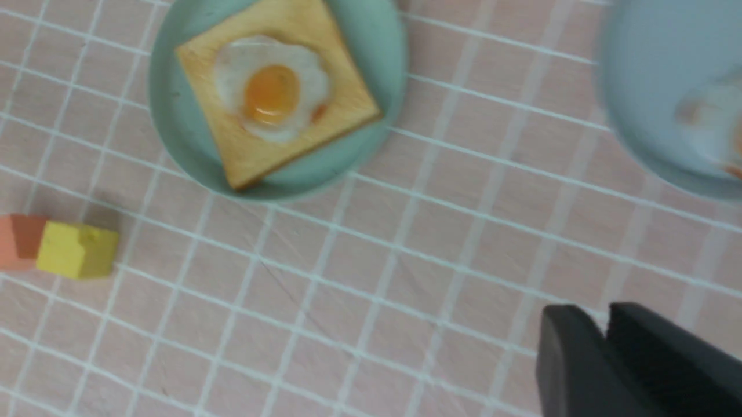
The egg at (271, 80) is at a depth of 14.5 inches.
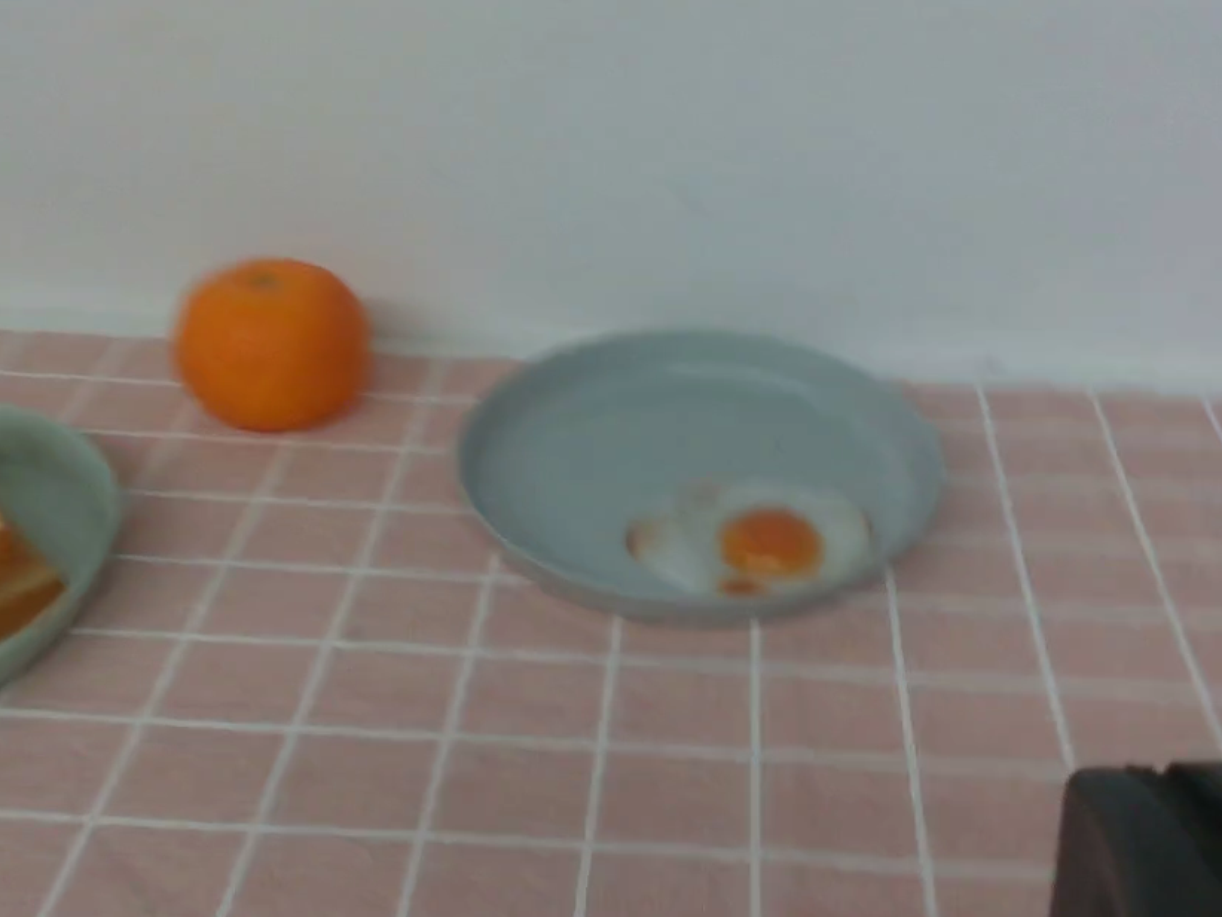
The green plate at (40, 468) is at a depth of 20.8 inches.
